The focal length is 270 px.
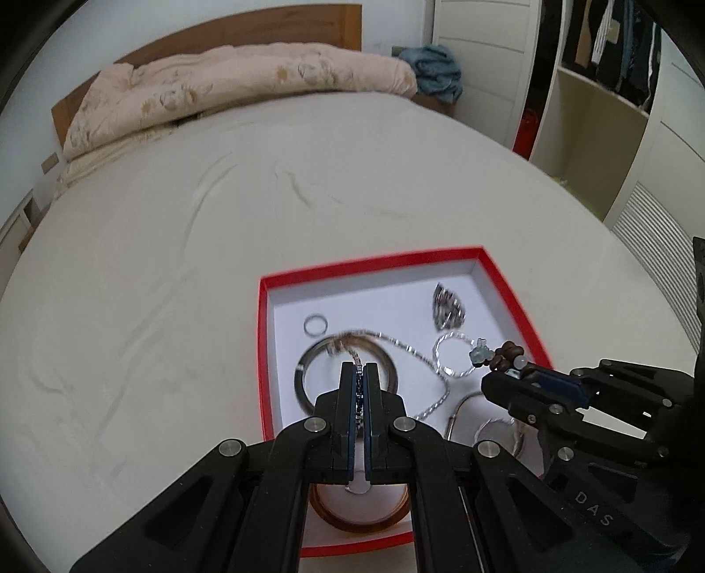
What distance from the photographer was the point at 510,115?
3.027 ft

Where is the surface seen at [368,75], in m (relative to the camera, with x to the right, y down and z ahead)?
(0.038, -0.891, 0.803)

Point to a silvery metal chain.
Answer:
[410,351]

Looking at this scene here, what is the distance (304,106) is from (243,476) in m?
0.976

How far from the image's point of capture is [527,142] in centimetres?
99.0

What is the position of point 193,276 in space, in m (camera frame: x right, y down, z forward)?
(-0.182, -0.027, 0.259)

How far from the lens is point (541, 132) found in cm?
87.6

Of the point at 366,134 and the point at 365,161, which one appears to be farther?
the point at 366,134

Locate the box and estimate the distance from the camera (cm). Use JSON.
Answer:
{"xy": [262, 353], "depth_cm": 17.9}

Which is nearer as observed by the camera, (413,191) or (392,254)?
(392,254)

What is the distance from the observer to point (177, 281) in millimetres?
255

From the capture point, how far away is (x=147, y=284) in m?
0.252

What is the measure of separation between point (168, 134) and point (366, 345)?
1103mm

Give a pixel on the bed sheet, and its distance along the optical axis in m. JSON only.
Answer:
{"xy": [176, 247], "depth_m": 0.289}

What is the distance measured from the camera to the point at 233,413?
0.177m

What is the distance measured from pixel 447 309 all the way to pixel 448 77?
1.496 m

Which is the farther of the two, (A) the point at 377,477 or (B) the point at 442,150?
(B) the point at 442,150

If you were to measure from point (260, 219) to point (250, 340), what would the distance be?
0.572ft

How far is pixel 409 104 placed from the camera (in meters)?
0.776

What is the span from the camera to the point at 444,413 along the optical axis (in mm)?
179
